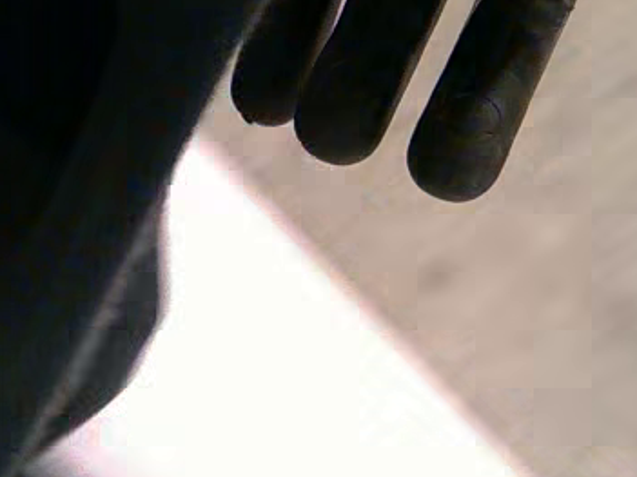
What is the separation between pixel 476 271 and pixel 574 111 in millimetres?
152

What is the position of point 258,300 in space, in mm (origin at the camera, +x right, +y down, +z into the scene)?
(-45, 45, 529)

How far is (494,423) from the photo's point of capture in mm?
642

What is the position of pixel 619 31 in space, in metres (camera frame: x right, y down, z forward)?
(0.228, -0.158, 0.558)

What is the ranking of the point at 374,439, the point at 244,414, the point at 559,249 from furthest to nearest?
the point at 559,249
the point at 374,439
the point at 244,414

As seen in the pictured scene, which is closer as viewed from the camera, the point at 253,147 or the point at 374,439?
the point at 374,439

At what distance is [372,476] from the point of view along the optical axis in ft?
1.530

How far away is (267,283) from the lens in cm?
55.9

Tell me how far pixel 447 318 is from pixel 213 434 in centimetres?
30.5

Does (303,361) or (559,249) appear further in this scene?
(559,249)

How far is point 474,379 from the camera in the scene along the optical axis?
642 millimetres

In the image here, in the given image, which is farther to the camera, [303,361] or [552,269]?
[552,269]

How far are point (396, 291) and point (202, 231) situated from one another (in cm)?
19.8

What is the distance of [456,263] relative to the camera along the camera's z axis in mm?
632

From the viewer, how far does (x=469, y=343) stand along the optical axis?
63.9 cm

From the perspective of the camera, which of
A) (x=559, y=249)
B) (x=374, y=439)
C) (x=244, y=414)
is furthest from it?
(x=559, y=249)

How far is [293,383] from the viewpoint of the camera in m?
0.480

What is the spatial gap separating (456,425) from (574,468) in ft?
0.337

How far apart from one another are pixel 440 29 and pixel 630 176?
18.9 cm

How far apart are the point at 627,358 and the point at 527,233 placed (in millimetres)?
121

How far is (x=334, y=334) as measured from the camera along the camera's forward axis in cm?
57.7

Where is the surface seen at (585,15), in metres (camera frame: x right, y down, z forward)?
(0.205, -0.173, 0.565)

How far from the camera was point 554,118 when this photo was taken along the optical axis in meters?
0.585
